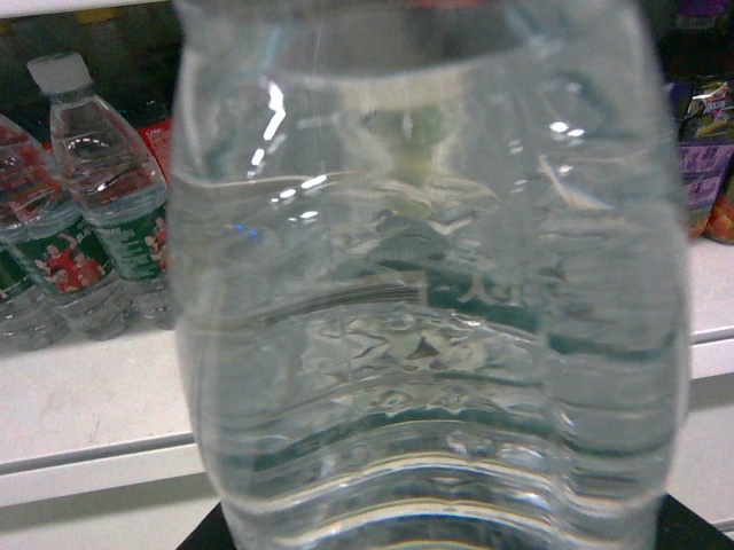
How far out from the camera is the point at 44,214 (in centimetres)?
32.7

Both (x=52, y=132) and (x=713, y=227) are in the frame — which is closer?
(x=52, y=132)

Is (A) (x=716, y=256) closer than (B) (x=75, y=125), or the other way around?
(B) (x=75, y=125)

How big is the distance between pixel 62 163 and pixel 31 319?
0.16 metres

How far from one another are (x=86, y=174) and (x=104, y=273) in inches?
3.64

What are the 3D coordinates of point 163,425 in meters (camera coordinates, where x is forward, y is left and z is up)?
(0.340, 0.158, -0.106)

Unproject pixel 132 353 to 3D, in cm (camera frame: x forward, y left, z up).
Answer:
(40.0, 21.4, -6.1)

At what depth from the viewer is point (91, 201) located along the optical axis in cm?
31.9

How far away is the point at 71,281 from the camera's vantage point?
1.174 ft

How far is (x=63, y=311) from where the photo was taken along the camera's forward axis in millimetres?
368

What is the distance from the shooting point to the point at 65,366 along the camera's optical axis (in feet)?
1.30

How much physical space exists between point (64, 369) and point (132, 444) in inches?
4.68

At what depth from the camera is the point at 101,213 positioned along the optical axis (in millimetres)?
321

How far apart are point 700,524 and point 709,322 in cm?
35.6

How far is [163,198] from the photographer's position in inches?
14.05

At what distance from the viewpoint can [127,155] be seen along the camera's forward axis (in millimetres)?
327
